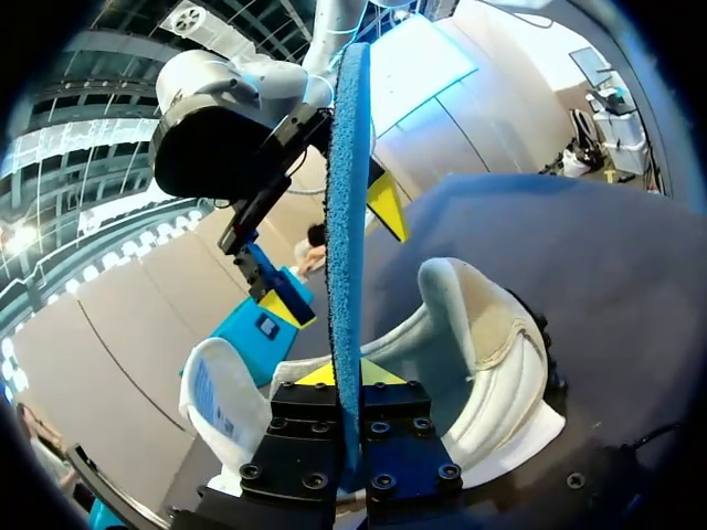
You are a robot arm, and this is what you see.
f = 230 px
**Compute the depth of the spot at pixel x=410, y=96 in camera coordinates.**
I'd say 1.34m.

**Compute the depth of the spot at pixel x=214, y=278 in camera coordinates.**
I'd say 2.17m.

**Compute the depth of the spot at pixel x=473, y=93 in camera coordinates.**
I'd say 1.38m.

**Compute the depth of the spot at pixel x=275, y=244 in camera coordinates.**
I'd say 2.67m.

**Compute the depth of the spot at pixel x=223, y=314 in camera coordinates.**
I'd say 2.06m.

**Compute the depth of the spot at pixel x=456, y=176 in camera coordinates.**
I'd say 0.74m.

